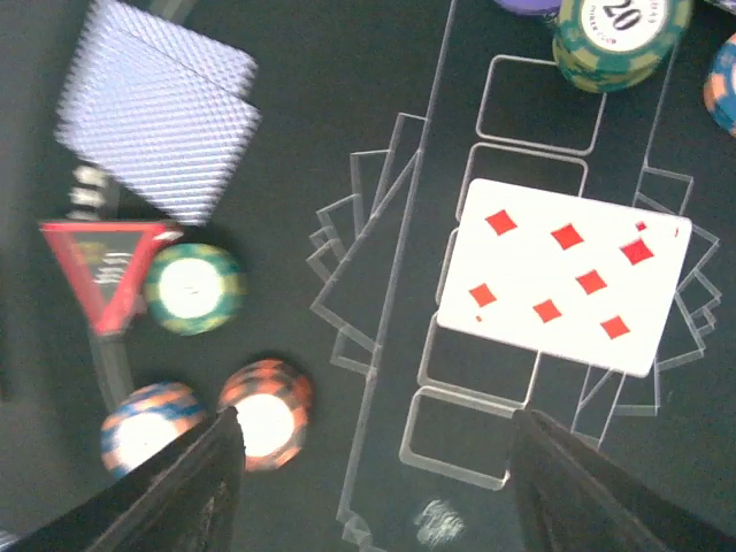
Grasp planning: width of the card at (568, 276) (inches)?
approx. 3.3 inches
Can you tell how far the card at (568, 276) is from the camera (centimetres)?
approx. 17.9 centimetres
